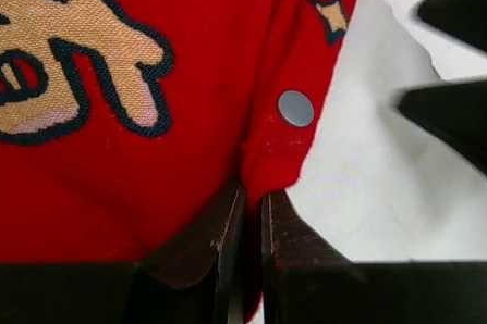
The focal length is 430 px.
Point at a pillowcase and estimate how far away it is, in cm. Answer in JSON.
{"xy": [120, 38], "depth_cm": 13.8}
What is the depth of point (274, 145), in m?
0.139
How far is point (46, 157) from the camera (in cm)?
13.4
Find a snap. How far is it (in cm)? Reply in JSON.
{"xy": [295, 108], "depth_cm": 14.9}
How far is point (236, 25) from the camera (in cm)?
15.2
